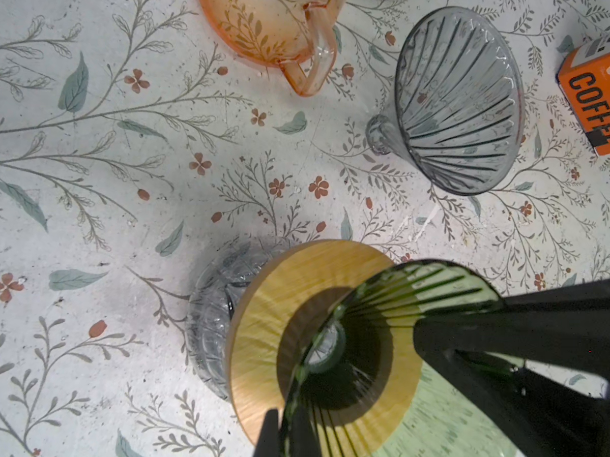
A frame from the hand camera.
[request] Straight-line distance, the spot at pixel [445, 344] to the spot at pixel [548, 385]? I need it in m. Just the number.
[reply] 0.039
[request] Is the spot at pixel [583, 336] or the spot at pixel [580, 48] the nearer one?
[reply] spot at pixel [583, 336]
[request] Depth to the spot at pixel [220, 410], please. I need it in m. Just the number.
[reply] 0.241
